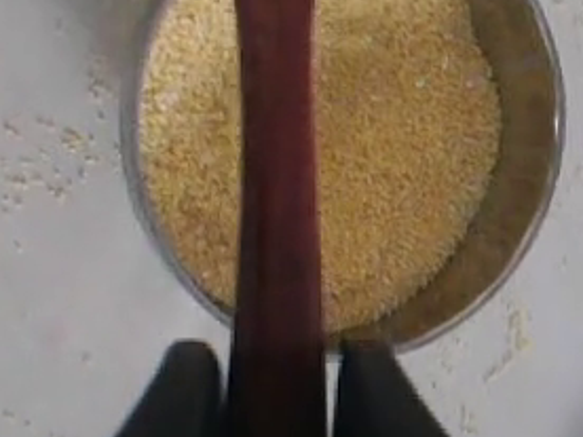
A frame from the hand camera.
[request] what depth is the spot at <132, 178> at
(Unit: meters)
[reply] ~0.279 meters
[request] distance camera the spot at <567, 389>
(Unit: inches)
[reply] ~16.5 inches
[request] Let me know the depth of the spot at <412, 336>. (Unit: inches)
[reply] ~12.4 inches
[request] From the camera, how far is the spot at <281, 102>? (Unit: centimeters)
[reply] ~11.2 centimeters
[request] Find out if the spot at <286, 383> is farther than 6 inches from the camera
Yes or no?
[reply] no
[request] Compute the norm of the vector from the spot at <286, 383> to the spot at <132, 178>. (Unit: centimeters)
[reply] ~18.1 centimeters
